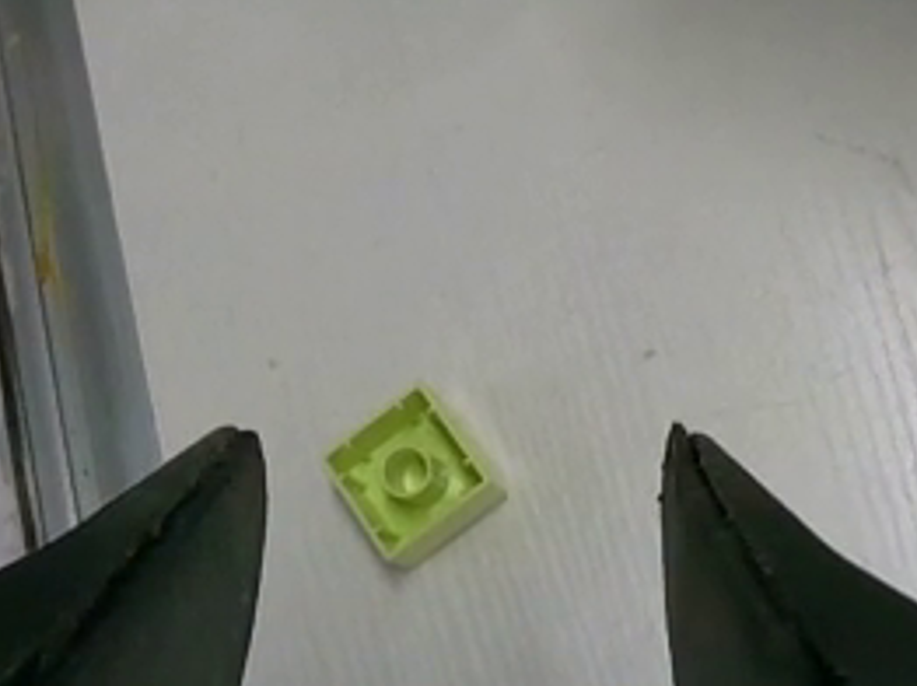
depth from camera for the yellow-green lego @ (414, 481)
(in cm) A rough figure will do.
34 cm.
Can the hand, opened 4.5 cm, get around the yellow-green lego @ (414, 481)? (Y/N)
Y.
